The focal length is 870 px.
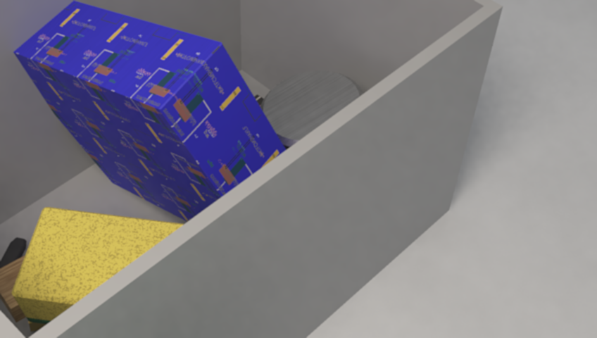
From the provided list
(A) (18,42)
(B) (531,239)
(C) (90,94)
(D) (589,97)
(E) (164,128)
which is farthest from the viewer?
(D) (589,97)

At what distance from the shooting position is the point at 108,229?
0.572 meters

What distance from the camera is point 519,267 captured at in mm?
715

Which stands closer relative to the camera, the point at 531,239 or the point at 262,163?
the point at 262,163

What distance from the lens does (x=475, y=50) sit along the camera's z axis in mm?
594

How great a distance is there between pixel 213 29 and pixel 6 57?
21.3 cm

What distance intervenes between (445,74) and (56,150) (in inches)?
13.15

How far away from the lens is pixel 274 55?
800 millimetres

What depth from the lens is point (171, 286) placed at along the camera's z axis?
1.523 feet

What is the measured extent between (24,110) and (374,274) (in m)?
0.303

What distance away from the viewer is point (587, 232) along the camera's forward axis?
2.433 ft

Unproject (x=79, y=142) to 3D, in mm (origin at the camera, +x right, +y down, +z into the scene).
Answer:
(-180, -22, 717)

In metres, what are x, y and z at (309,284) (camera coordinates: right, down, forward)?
(0.008, 0.080, 0.608)

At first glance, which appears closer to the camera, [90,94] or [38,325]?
[90,94]

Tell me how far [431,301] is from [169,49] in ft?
0.969

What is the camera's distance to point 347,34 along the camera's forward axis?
708 millimetres

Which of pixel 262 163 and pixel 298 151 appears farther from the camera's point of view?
pixel 262 163

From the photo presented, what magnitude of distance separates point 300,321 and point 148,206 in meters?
0.183

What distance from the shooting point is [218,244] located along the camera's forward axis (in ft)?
1.566

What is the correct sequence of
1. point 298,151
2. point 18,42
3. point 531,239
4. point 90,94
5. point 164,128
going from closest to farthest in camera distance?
point 298,151, point 164,128, point 90,94, point 18,42, point 531,239

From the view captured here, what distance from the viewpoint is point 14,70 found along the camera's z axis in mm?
640

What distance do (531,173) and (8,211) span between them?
454 mm

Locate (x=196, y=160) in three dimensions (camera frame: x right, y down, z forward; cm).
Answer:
(-6.3, -0.5, 54.4)
